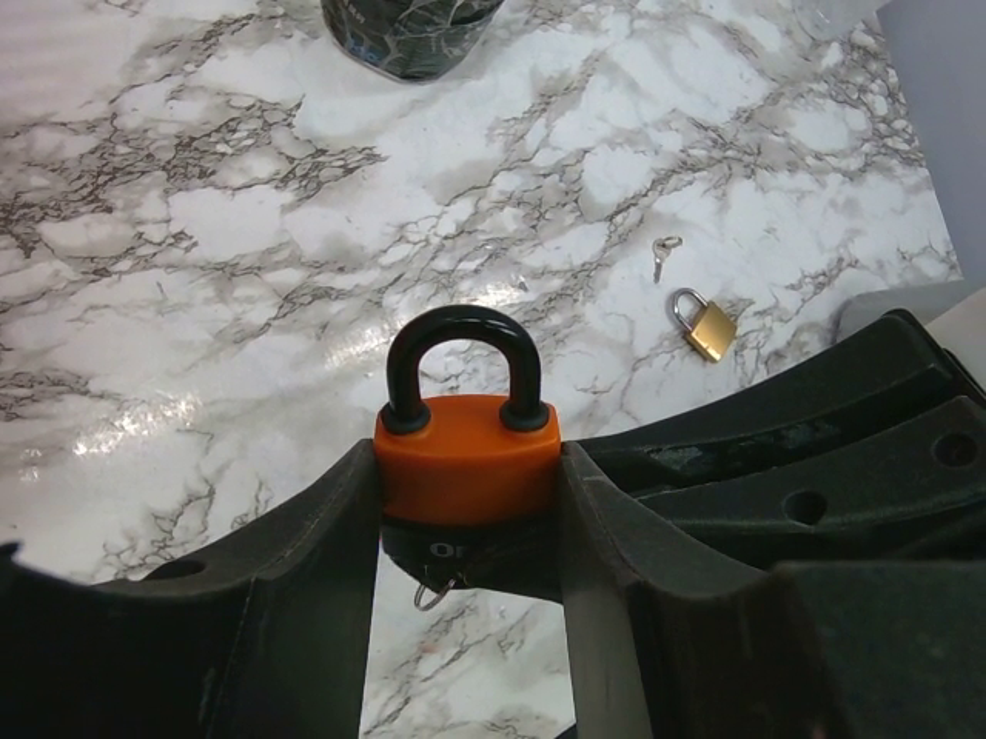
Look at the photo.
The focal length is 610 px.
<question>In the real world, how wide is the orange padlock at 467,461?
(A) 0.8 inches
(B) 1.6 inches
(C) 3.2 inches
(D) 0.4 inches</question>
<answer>B</answer>
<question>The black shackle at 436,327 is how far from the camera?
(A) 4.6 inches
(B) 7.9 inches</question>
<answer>A</answer>
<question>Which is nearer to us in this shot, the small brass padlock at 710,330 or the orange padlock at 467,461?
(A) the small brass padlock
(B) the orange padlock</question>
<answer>B</answer>
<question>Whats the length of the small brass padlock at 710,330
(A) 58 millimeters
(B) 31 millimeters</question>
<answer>A</answer>
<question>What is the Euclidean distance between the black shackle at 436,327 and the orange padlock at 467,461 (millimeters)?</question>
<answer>31 millimeters</answer>
